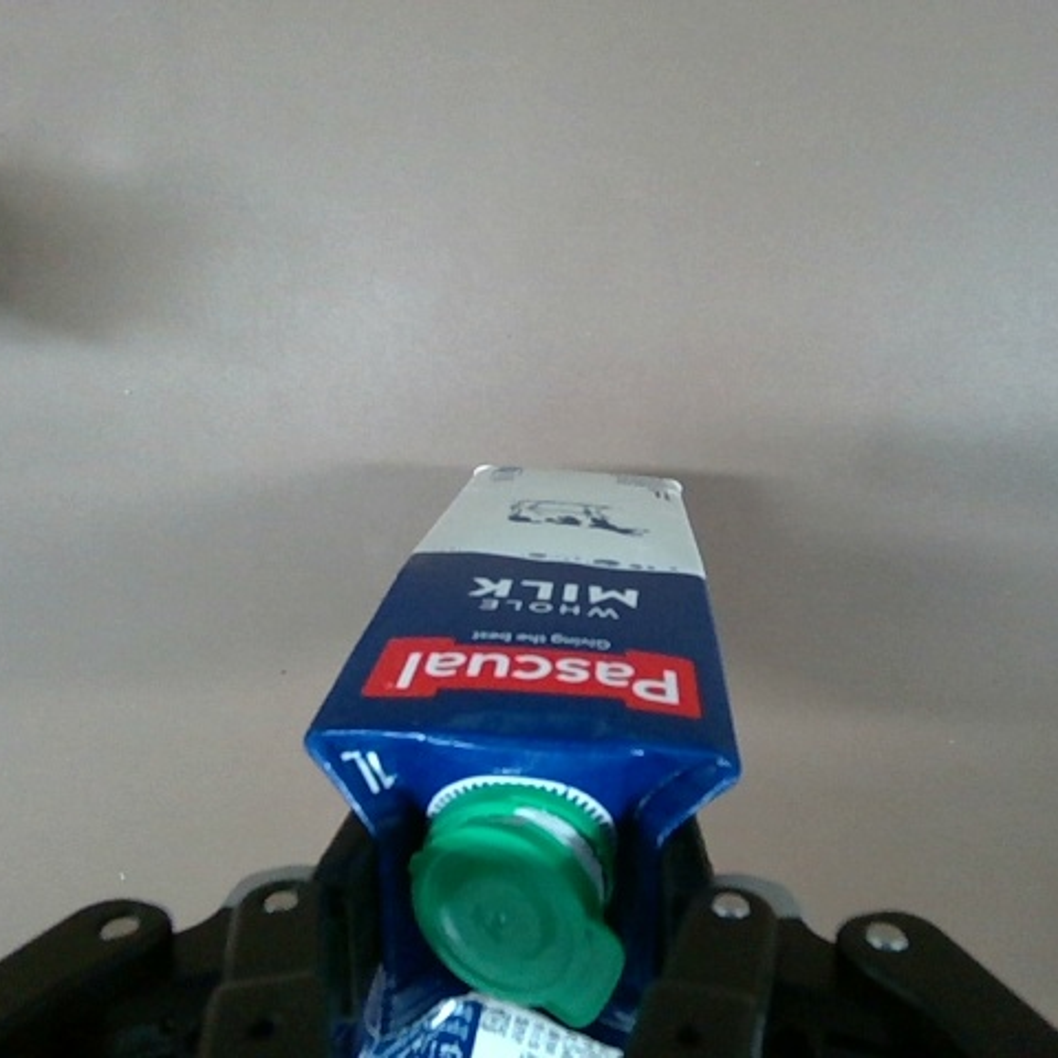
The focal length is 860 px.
Give your best guess for how wide the green cap is.
a. 0.7 cm b. 1.4 cm c. 2.9 cm d. 5.8 cm

c

